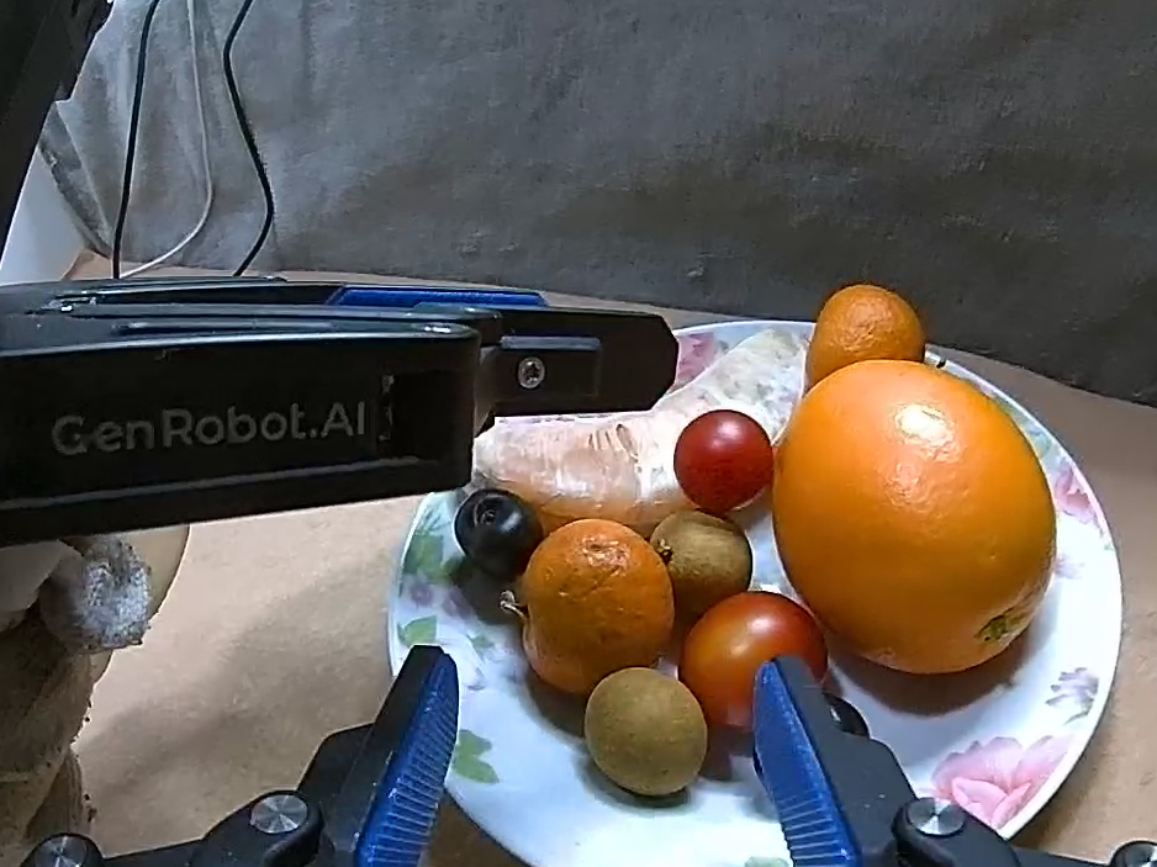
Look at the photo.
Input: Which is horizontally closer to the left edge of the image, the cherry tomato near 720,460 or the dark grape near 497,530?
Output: the dark grape
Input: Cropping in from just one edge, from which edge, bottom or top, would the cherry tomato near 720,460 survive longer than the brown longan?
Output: bottom
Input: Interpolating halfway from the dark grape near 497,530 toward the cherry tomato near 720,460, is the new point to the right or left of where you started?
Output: right
